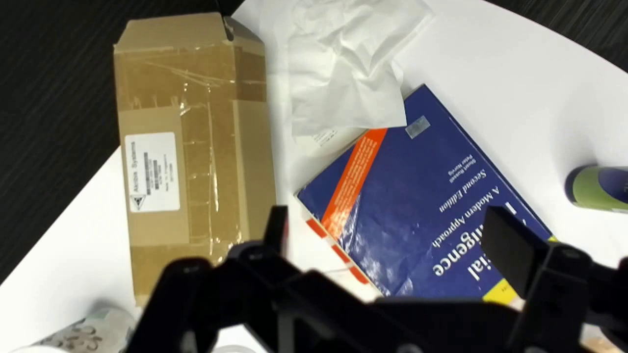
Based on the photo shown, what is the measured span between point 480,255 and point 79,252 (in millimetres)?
428

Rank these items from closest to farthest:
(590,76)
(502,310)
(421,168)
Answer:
1. (502,310)
2. (421,168)
3. (590,76)

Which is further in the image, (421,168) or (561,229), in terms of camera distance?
(561,229)

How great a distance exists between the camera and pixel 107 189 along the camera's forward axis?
1.259 ft

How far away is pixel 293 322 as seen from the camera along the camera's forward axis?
0.312 feet

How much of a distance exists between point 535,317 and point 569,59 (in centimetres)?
47.8

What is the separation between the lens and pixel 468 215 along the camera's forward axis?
0.385m

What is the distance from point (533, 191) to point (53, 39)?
4.358 ft

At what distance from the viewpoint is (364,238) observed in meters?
0.378

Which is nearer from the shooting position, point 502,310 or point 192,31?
point 502,310

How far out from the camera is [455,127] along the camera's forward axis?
38.4 centimetres

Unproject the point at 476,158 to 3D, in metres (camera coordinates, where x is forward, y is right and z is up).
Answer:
(0.385, 0.170, 0.021)

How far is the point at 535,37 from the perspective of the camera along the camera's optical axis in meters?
0.434

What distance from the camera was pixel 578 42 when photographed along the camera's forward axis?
132.7 centimetres

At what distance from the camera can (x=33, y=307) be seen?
1.262ft

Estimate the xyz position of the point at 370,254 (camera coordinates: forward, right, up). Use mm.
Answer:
(379, 56, -81)

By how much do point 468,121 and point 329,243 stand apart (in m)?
0.223

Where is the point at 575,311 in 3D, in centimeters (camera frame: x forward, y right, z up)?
(8.3, 6.0, -3.1)

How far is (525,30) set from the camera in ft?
1.419

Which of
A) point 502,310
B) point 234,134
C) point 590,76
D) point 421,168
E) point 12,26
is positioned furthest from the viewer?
point 12,26

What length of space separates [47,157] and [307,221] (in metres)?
1.091

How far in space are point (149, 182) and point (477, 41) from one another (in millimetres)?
397

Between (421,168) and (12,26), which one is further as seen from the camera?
(12,26)
